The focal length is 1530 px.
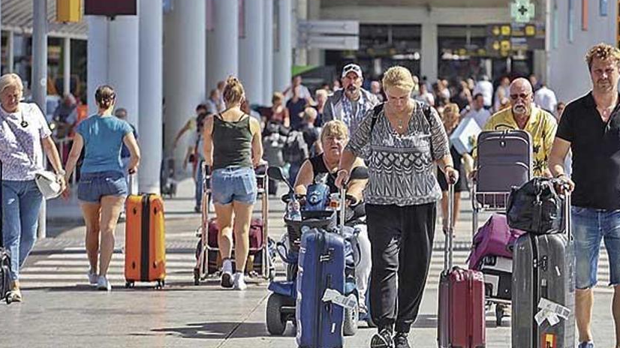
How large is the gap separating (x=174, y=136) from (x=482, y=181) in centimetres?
2308

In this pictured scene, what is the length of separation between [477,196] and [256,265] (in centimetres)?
351

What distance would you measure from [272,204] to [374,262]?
14.1 m

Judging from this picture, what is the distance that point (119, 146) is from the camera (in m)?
13.5

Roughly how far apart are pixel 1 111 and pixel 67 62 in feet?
109

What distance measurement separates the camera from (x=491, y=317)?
471 inches

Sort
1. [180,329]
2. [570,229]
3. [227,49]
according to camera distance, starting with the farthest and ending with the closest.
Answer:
[227,49]
[180,329]
[570,229]

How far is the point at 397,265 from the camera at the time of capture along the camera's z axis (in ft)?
32.6

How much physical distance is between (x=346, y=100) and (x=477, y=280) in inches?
193

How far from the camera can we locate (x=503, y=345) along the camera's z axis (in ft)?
34.5

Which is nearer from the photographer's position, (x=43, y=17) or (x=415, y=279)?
(x=415, y=279)

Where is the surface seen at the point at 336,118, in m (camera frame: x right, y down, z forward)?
(0.25, -0.52, 14.14)

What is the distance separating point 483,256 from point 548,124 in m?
1.47

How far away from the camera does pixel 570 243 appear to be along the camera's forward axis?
918 cm

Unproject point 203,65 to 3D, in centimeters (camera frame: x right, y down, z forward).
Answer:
(-225, -228, 3222)

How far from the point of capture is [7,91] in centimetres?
1243

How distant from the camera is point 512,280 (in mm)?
9506

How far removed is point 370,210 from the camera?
32.8ft

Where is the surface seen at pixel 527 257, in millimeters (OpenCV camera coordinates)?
(1296, 499, 9147)

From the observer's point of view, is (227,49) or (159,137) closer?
(159,137)

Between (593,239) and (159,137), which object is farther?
(159,137)

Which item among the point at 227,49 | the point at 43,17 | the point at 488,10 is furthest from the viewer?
the point at 488,10

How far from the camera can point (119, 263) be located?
52.2ft
